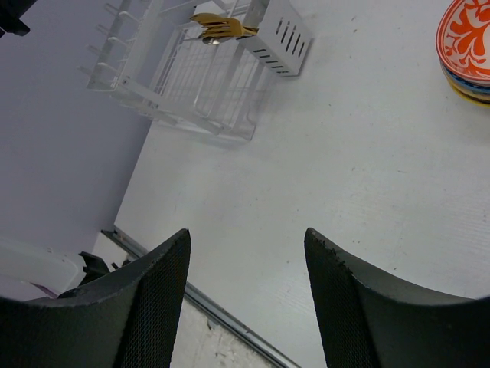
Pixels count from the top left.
how far from the top bowl located at (x=463, y=32) are the gripper tips right now
(in inches)

The top bowl located at (x=463, y=32) lies roughly 11.3 inches from the fingertips.

What's the lateral misalignment of the blue bowl located at (x=462, y=82) relative to the jaws? (in inches)

The horizontal offset in the image from the tool tip to the blue bowl located at (x=462, y=82) is 7.3 inches to the right.

